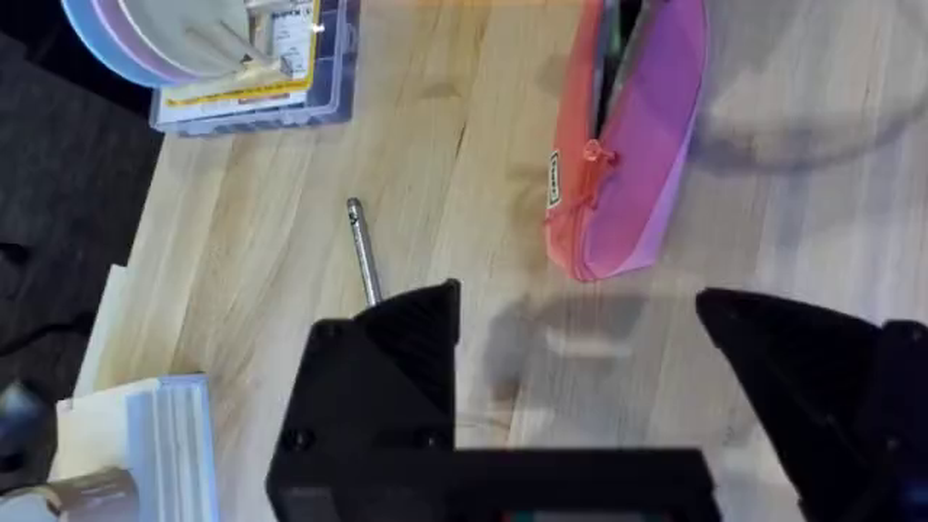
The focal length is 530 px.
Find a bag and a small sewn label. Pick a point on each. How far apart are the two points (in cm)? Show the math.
Bag: pixel (616, 161), depth ≈ 30.8 cm
Small sewn label: pixel (553, 176), depth ≈ 36.3 cm
Gap across the image ≈ 2.8 cm
Depth gap = 36.3 - 30.8 = 5.5 cm
Total distance = sqrt(gap across the image^2 + depth gap^2) = sqrt(2.8^2 + 5.5^2) = 6.2 cm
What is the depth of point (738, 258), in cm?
35.8
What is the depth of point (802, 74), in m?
0.36
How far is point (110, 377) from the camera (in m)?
0.51
